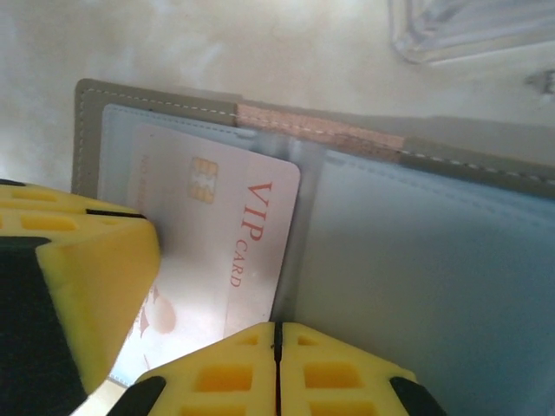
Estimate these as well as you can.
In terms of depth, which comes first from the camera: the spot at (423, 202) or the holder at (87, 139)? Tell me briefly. Pretty sure it's the spot at (423, 202).
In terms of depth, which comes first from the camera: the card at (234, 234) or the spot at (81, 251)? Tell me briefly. Pretty sure it's the spot at (81, 251).
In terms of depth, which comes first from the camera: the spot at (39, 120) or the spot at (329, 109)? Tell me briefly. Pretty sure it's the spot at (329, 109).
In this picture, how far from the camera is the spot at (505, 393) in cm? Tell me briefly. The depth is 7.7cm.
